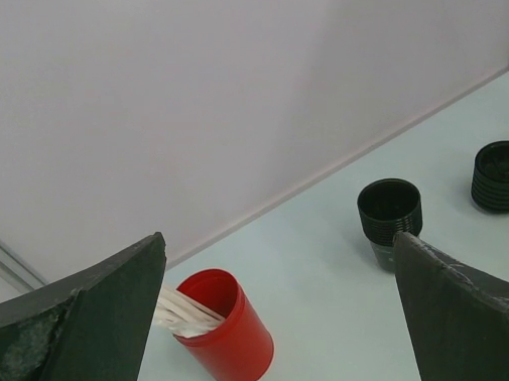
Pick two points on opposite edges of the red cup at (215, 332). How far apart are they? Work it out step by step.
True span ≈ 9.8 cm
Edges: (188, 349), (253, 310)
Apparent span = √((253 − 188)² + (349 − 310)²) = 76 px
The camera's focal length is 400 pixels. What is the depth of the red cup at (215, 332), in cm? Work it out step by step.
Depth = focal length × true span ÷ apparent span = 400 × 9.8 ÷ 76 = 51.6 cm
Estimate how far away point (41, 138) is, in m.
0.603
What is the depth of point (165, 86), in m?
0.646
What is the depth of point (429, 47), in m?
0.853
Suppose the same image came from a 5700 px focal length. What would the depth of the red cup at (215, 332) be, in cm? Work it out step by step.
Depth = focal length × true span ÷ apparent span = 5700 × 9.8 ÷ 76 = 735.0 cm
